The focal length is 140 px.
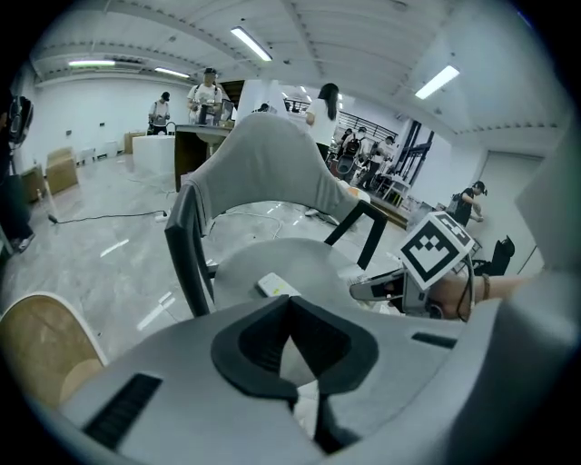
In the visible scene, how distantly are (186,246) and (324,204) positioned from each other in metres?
0.458

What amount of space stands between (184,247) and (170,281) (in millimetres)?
778

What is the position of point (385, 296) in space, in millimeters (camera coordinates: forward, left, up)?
(168, -143, -99)

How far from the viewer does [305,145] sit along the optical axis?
41.6cm

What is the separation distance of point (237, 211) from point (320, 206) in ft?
3.516

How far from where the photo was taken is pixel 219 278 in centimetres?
27.4

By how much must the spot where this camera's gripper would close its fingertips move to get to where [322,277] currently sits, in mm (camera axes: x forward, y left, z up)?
(240, -82, -73)

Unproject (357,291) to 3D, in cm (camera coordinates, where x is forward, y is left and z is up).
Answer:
(21.0, -11.7, -10.5)

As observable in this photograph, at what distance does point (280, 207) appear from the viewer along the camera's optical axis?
66.12 inches

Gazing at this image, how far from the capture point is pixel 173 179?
5.234ft

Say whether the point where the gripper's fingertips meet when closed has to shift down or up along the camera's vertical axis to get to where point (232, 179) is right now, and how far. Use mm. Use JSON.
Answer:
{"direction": "up", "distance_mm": 179}

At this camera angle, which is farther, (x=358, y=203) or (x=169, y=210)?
(x=169, y=210)

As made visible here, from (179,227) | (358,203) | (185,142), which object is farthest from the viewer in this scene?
(185,142)

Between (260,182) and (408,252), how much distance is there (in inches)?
15.42

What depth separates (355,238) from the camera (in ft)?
5.276

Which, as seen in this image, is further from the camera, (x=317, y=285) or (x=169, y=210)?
(x=169, y=210)

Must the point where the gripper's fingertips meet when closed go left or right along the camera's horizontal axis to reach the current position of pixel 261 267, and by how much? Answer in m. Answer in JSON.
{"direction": "left", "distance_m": 0.075}

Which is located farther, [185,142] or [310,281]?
[185,142]

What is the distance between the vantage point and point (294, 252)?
0.413m

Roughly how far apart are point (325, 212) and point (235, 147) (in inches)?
14.50

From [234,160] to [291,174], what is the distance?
0.658ft

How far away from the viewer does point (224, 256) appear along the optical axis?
0.856 meters

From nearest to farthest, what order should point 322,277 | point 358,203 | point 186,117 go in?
1. point 322,277
2. point 358,203
3. point 186,117

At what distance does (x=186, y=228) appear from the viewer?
0.110 m

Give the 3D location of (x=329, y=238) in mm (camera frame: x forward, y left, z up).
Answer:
(539, -161, -33)

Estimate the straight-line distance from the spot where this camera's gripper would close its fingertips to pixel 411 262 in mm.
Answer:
142

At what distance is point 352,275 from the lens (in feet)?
0.860
